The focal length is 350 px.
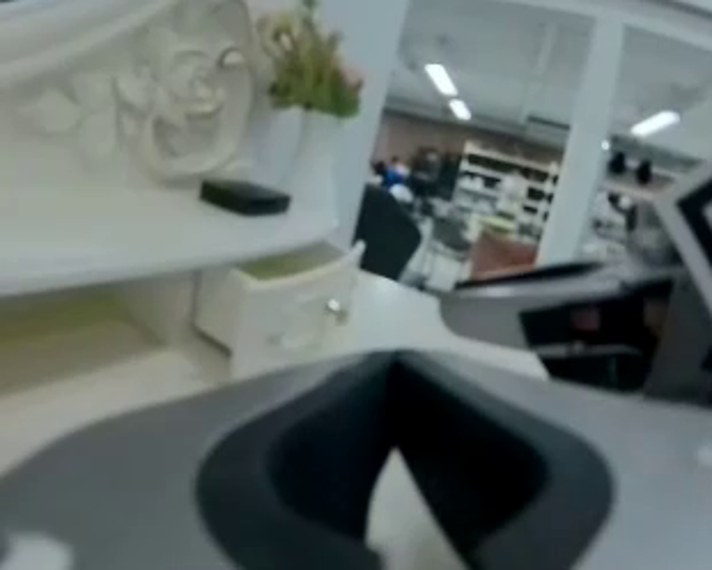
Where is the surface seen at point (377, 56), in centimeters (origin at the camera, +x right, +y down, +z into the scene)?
(4.2, -50.1, 65.2)

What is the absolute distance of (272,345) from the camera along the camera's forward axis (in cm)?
24.0

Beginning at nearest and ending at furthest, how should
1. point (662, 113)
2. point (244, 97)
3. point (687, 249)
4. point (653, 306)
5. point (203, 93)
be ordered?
point (687, 249), point (653, 306), point (203, 93), point (244, 97), point (662, 113)

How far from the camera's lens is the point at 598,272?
155 mm

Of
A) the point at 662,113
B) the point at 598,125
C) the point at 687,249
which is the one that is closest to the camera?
the point at 687,249

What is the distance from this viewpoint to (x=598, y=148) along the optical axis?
197.3 centimetres

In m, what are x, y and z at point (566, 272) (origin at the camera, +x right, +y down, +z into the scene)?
(0.113, -0.002, 0.172)

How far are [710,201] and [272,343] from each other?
0.25 meters

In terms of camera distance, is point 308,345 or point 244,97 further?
point 244,97

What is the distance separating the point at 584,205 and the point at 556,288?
256.3 centimetres

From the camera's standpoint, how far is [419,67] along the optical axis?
3.59 metres

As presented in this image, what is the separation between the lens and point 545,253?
92.75 inches

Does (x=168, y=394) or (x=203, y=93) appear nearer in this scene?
(x=168, y=394)

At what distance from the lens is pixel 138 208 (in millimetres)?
234

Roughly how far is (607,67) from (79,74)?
112.61 inches

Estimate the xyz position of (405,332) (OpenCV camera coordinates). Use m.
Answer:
(0.050, 0.049, 0.364)

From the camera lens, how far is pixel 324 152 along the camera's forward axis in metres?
0.41

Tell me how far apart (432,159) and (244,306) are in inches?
174.58

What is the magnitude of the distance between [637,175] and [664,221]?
3332mm

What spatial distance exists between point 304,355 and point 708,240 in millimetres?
258

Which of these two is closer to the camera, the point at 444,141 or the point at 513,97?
the point at 513,97

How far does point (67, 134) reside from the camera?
19.5 cm

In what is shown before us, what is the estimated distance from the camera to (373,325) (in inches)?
14.31
